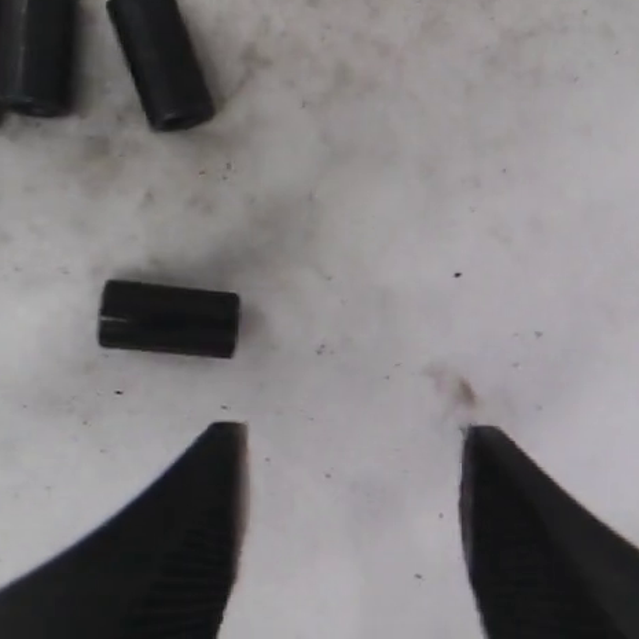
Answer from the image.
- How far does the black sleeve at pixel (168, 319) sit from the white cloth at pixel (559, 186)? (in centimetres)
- 13.3 centimetres
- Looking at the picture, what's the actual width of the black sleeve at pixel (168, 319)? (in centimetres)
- 1.7 centimetres
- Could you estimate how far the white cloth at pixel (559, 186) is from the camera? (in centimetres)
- 22.4 centimetres
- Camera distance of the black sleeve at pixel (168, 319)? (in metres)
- 0.172 metres
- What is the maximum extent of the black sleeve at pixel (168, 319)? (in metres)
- 0.034 metres
